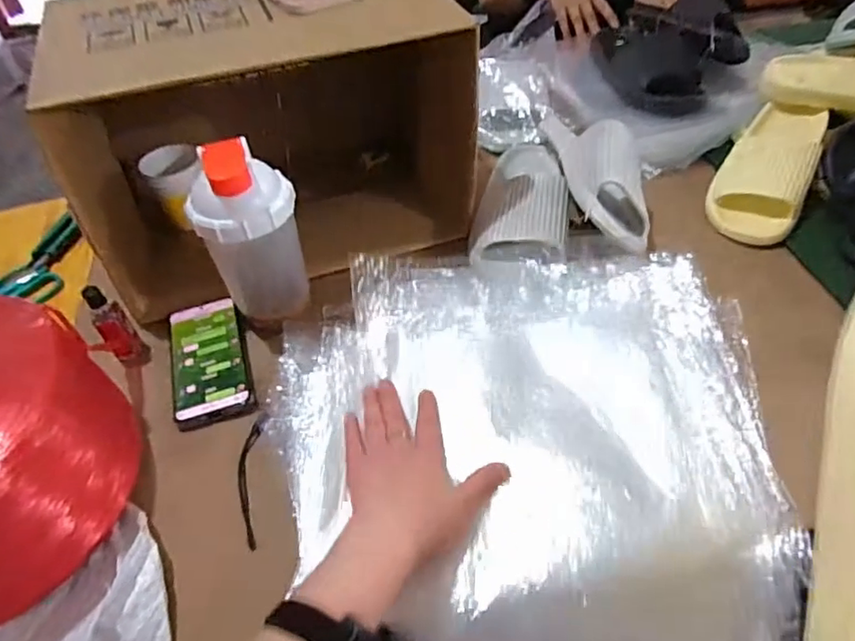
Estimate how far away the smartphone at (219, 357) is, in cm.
61.7
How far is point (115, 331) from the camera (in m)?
0.58
